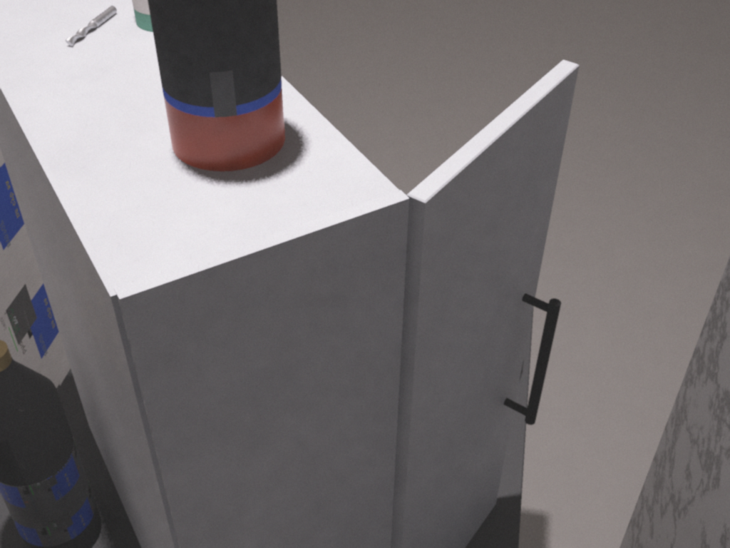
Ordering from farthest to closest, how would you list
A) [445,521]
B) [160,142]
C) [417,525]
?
[445,521] > [417,525] > [160,142]

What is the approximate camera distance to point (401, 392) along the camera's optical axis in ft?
2.155

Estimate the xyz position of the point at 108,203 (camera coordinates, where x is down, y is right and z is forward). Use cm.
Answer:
(-4.3, -15.6, 52.7)

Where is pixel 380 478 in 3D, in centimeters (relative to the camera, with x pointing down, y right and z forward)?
(16.9, 1.3, 71.4)

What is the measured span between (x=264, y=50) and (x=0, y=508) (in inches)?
30.65

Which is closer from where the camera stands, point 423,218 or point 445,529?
point 423,218

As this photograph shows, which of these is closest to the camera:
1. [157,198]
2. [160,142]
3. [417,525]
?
[157,198]

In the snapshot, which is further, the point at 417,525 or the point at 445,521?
the point at 445,521

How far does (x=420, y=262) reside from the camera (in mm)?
565

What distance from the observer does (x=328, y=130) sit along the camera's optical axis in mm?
591

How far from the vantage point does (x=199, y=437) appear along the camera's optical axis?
56.5 centimetres

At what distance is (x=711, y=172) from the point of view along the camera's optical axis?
3114 mm

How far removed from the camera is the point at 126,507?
3.307ft

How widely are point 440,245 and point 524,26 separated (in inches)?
143.58

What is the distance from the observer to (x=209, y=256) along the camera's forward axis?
0.490m

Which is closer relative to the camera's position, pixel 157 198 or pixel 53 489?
pixel 157 198

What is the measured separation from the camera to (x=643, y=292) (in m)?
2.631

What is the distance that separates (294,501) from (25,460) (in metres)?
0.348

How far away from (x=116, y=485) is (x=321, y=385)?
1.789 feet

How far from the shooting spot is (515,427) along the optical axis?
3.768ft

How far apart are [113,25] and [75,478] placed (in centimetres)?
49.6

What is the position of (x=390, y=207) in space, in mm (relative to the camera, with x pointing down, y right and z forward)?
(-41, 15, 529)

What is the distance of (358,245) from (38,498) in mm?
565
